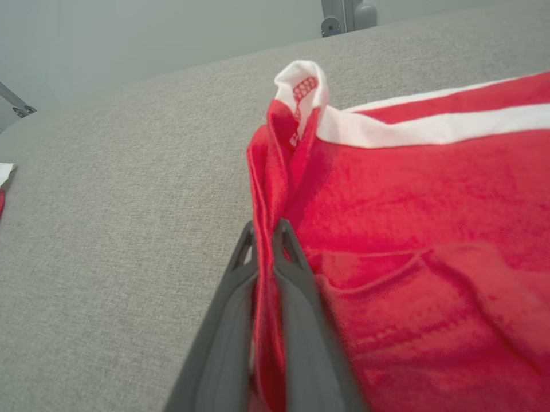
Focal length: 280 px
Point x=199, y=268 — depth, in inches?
6.6in.

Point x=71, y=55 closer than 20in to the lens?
No.

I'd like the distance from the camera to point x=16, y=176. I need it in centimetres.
30.4cm.

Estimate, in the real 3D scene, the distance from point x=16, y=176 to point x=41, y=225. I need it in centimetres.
12.7cm.

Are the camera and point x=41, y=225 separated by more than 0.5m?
No.

